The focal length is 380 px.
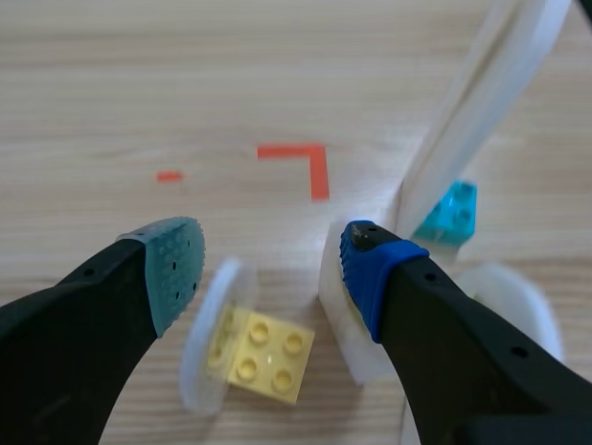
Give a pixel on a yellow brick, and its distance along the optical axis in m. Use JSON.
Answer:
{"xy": [253, 356], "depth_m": 0.182}

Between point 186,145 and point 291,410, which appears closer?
point 291,410

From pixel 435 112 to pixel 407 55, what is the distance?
0.195ft

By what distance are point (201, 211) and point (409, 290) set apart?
15.8 cm

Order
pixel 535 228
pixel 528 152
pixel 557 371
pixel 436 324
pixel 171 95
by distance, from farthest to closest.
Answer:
pixel 171 95
pixel 528 152
pixel 535 228
pixel 436 324
pixel 557 371

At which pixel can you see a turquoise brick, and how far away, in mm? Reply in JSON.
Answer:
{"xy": [450, 214], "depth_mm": 203}

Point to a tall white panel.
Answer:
[491, 119]

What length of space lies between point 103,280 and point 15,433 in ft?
0.116

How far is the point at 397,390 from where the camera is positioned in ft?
0.611

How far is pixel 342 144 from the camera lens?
252 millimetres

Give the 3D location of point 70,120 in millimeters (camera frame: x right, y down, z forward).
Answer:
(-155, -70, 259)

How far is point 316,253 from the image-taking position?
8.59 inches

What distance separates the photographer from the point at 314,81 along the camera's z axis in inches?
10.84

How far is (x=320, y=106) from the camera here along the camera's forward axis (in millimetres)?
265

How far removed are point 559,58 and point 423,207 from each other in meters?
0.225

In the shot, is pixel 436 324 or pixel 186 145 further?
pixel 186 145

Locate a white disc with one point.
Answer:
(209, 349)

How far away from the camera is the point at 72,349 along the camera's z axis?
0.084m

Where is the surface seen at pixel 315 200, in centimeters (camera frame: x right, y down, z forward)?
(1.2, -1.3, 23.3)

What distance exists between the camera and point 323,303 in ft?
0.662

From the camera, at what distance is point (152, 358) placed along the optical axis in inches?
7.61
